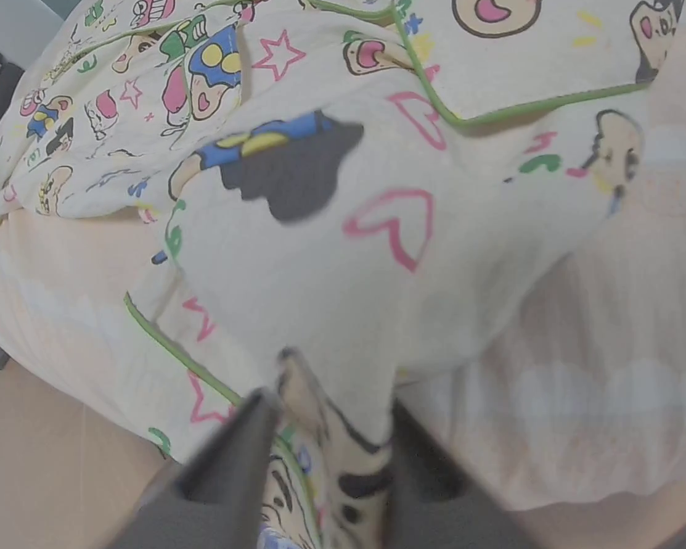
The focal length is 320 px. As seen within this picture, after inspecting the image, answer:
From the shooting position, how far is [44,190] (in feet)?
0.518

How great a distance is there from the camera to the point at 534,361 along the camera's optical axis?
0.079m

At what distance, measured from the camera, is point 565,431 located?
0.260 feet

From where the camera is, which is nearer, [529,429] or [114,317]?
[529,429]

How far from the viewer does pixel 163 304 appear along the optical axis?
4.36 inches

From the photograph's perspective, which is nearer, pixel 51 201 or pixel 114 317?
pixel 114 317

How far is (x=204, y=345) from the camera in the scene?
106mm

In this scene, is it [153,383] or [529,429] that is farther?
[153,383]

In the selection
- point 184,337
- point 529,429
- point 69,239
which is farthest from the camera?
point 69,239

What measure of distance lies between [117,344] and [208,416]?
55 millimetres

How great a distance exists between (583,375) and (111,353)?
17.6 cm

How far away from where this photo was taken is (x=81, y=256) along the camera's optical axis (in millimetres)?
134

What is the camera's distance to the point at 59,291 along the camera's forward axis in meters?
0.138

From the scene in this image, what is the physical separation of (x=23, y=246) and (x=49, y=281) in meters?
0.062

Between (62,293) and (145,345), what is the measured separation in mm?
78

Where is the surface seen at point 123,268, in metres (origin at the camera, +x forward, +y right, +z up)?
(0.122, -0.097, 0.000)

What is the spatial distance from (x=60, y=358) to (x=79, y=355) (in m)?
0.029

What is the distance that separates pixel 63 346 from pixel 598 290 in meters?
0.237

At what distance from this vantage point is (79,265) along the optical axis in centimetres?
13.4

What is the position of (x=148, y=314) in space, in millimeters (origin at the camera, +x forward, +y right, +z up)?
(111, -74, -18)

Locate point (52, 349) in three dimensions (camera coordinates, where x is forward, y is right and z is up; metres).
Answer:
(0.147, -0.172, -0.053)

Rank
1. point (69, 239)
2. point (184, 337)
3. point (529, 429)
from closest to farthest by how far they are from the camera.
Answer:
point (529, 429) → point (184, 337) → point (69, 239)

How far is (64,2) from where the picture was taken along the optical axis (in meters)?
1.024
